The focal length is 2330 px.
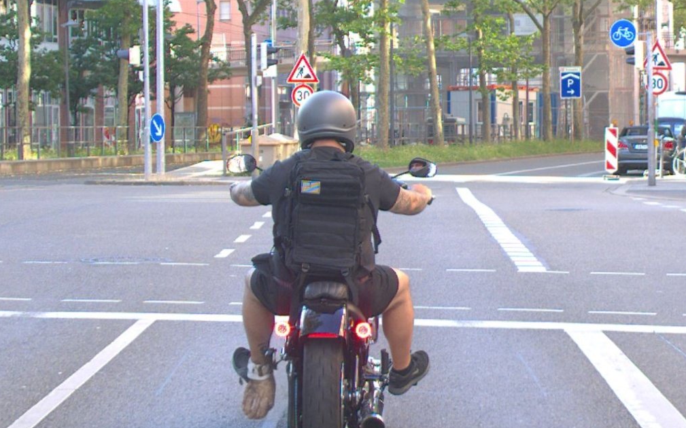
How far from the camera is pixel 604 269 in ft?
70.9

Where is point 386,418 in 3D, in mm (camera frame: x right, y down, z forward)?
(177, 824, 9449)

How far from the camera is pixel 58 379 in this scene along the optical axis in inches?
518

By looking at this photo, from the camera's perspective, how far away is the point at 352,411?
9.10 m

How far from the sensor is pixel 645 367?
1380 cm

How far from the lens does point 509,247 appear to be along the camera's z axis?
24.5 meters

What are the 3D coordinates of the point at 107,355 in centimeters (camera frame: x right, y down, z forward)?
(-145, 87, 1443)

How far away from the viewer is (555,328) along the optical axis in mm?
16101

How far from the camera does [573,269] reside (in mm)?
21655

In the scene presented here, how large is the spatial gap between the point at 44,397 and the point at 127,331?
3492 millimetres

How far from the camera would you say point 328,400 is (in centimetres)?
909

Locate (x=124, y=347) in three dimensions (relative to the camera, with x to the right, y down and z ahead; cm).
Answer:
(-140, 85, 1499)

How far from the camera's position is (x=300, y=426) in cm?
913
